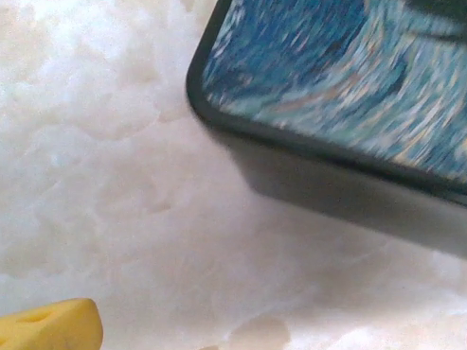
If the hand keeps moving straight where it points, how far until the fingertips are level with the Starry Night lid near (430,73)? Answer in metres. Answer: Around 0.024 metres forward.
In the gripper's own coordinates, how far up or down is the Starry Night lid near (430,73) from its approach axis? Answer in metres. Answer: Move 0.057 metres up.
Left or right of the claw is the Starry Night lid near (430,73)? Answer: Looks like right.
